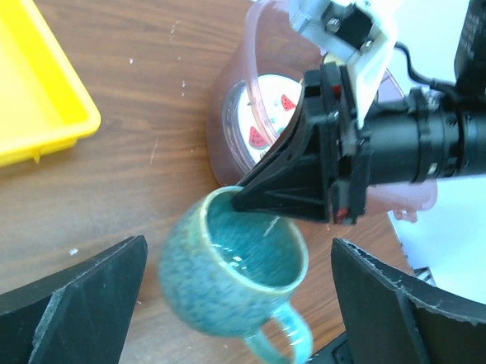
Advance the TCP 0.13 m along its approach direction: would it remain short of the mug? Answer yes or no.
No
